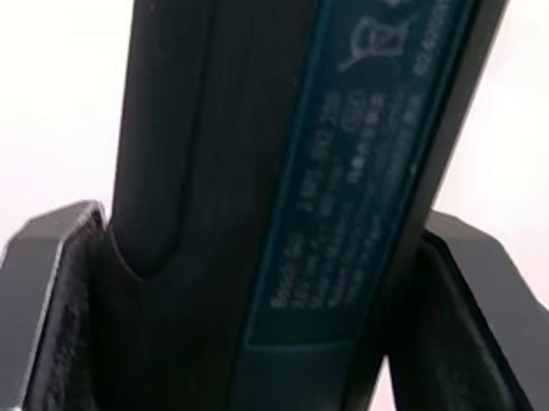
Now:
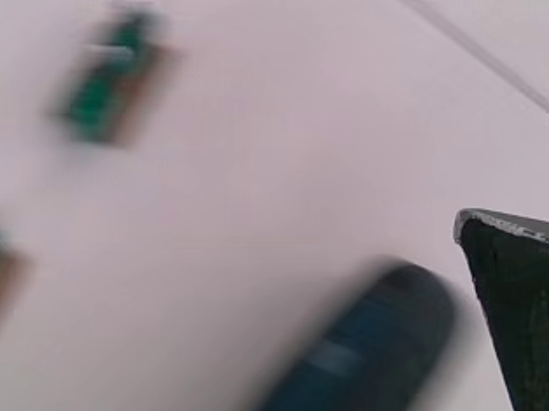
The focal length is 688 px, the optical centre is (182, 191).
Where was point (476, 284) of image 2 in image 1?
on the gripper
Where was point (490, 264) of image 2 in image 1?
on the gripper
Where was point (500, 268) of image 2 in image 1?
on the gripper
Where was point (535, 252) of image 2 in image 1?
on the gripper
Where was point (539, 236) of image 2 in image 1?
on the gripper
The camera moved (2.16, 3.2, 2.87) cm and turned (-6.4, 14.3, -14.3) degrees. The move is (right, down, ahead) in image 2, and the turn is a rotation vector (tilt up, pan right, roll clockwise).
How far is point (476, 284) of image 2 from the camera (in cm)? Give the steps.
Same point in image 1: it moves with the camera, so can't triangulate
Depth by eye ≈ 10.0 cm
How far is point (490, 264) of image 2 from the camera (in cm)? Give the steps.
Same point in image 1: it moves with the camera, so can't triangulate
Depth by eye ≈ 9.3 cm
